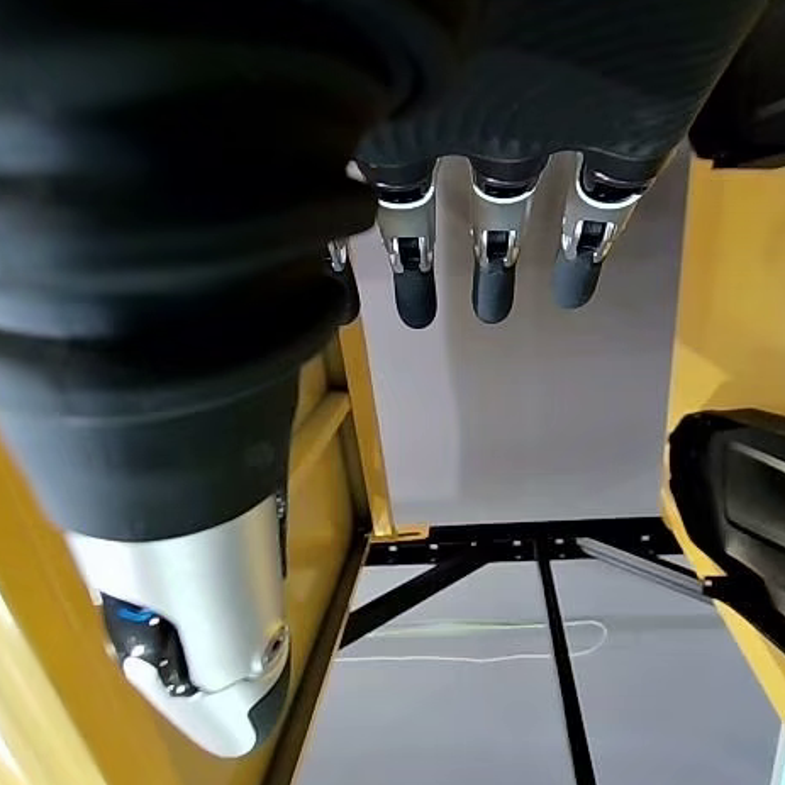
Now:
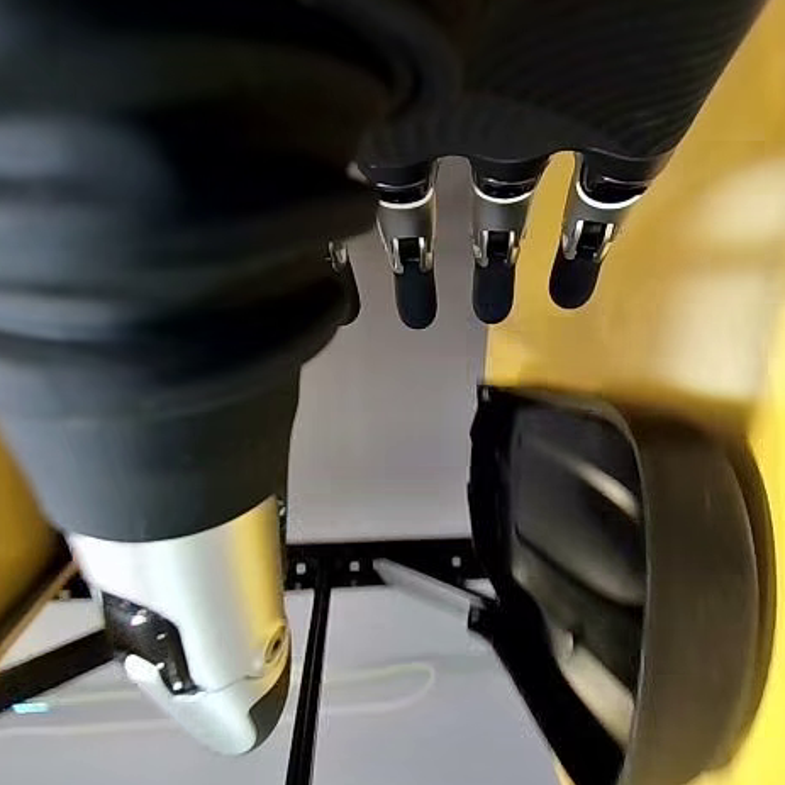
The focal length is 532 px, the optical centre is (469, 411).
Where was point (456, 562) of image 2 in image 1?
[646, 539]
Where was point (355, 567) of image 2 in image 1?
[560, 543]
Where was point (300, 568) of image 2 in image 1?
[517, 543]
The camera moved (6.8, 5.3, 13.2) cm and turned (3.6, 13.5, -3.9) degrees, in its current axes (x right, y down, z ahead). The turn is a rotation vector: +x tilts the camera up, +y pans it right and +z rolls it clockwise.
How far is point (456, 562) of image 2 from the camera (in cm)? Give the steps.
Match in image 1: (646, 539)
Lens distortion: small
Corrected for the turn = (646, 539) rotated by (-3.6, -13.5, 3.9) degrees = (507, 576)
Disparity in x = 507 - 456 = 51 px
Pixels from centre = 507 - 469 = 38 px
Depth = (focal length * move right - pixels from centre * move ahead) / disparity = (532 * 6.8 - 38 * 13.2) / 51 = (3617.6 - 501.6) / 51 = 3116 / 51 = 61.1 cm
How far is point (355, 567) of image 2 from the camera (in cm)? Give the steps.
Match in image 1: (560, 543)
Lens distortion: small
Corrected for the turn = (560, 543) rotated by (-3.6, -13.5, 3.9) degrees = (424, 579)
Disparity in x = 424 - 355 = 69 px
Pixels from centre = 424 - 469 = -45 px
Depth = (focal length * move right - pixels from centre * move ahead) / disparity = (532 * 6.8 - (-45) * 13.2) / 69 = (3617.6 - (-594)) / 69 = 4211.6 / 69 = 61.0 cm
